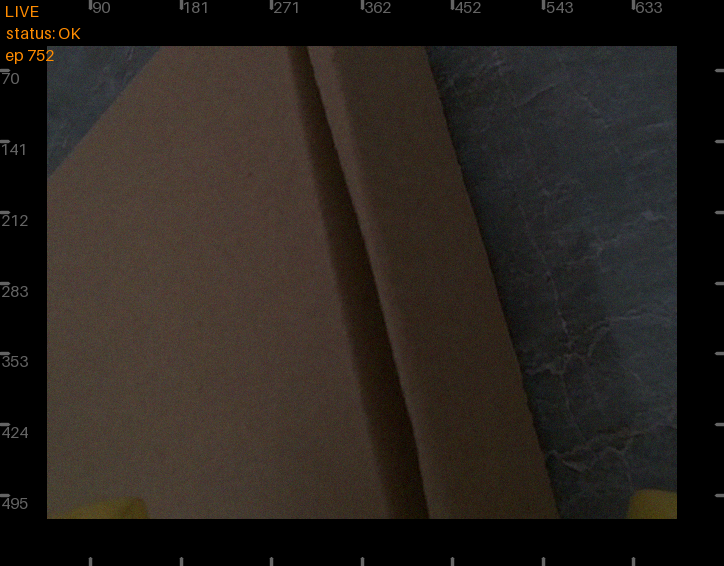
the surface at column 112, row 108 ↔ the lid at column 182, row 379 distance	2.9 inches
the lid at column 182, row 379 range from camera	5.2 inches
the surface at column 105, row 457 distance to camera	6.3 inches
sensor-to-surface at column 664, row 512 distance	3.1 inches
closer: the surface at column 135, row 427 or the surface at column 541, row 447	the surface at column 541, row 447
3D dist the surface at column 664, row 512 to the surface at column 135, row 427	4.7 inches
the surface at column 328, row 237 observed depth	4.0 inches
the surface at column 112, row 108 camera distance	6.1 inches
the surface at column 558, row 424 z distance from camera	4.7 inches
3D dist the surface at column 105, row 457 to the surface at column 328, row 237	4.0 inches
